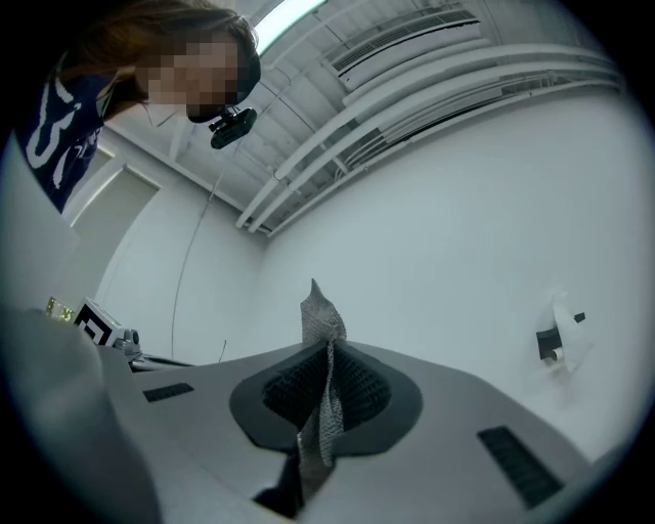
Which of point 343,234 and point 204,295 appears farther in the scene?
point 204,295

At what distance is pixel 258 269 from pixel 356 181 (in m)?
1.682

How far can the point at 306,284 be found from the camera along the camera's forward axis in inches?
49.18

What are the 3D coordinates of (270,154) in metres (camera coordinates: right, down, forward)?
(-0.733, -1.308, 1.549)

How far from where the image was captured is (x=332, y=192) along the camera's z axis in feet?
5.414

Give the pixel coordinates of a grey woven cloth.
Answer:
(322, 318)

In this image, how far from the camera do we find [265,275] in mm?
1848

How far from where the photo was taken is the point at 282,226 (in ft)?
7.055

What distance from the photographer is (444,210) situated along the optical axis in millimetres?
735

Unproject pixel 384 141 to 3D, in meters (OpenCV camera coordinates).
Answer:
(0.489, -1.156, 1.204)

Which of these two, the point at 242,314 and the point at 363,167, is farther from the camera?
the point at 242,314

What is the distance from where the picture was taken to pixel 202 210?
1643mm

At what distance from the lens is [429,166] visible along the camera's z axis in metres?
0.923

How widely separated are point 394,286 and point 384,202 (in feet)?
2.129

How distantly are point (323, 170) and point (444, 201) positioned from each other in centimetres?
149.9

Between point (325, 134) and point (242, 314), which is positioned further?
point (242, 314)

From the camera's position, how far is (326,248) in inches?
50.28

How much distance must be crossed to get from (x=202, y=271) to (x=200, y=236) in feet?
1.470

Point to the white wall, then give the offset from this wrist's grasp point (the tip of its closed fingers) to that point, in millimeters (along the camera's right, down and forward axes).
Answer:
(461, 204), offset (714, -382, 572)
